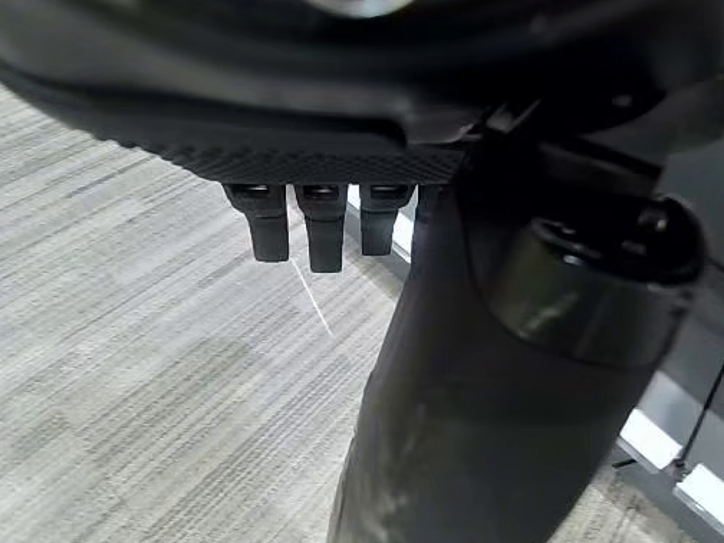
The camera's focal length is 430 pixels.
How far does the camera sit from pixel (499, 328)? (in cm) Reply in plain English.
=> From the viewpoint of this photo, pixel (499, 328) is 6.1 cm away.
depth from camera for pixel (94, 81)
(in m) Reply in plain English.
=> Seen from the camera, pixel (94, 81) lies at a depth of 0.052 m.
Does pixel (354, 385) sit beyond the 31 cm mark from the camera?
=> Yep
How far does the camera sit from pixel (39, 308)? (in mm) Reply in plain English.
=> The range from the camera to pixel (39, 308) is 568 mm.
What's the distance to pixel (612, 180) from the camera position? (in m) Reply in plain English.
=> Relative to the camera, pixel (612, 180) sits at a depth of 0.064 m.
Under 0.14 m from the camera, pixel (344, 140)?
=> Yep
